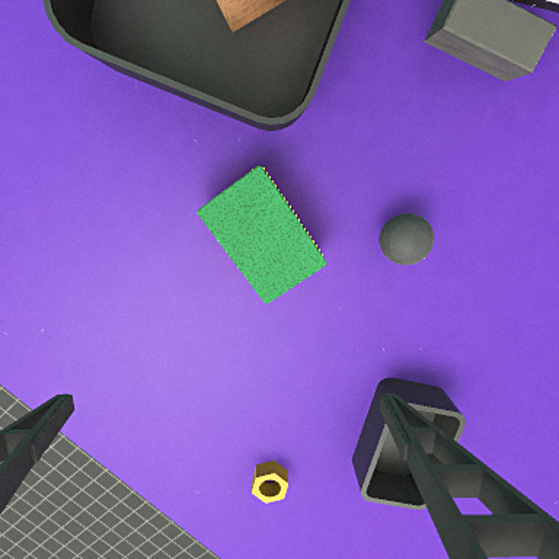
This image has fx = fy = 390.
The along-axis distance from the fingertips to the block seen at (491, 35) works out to 172 mm.
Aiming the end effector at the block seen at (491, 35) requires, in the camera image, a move up.
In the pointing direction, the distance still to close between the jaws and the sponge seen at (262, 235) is 164 mm.
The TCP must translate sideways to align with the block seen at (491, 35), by 159 mm to the right.
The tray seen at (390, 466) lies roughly 322 mm from the fingertips.
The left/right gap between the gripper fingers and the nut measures 19 mm to the right.
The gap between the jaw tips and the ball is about 202 mm.
